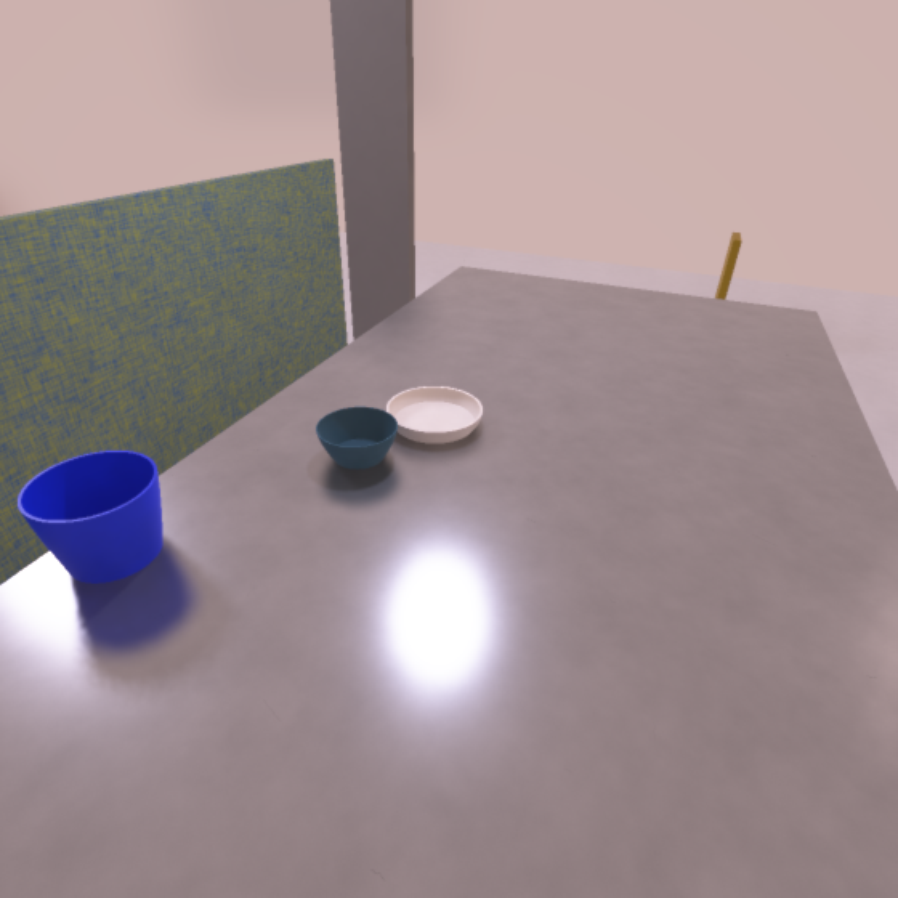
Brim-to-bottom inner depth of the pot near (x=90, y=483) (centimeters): 7.3
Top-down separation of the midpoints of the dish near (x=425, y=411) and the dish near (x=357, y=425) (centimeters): 11.7
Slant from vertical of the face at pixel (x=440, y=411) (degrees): 90
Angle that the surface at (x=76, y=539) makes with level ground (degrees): 82
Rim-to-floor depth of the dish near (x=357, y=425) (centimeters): 3.5
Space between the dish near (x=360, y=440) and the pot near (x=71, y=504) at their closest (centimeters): 16.6
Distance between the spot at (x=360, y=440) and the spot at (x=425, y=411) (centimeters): 10.8
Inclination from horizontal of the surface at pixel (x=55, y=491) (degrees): 82
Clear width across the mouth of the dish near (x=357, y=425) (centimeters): 8.8
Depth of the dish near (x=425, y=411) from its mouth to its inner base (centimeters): 1.8
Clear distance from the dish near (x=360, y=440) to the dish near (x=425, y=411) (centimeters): 1.5
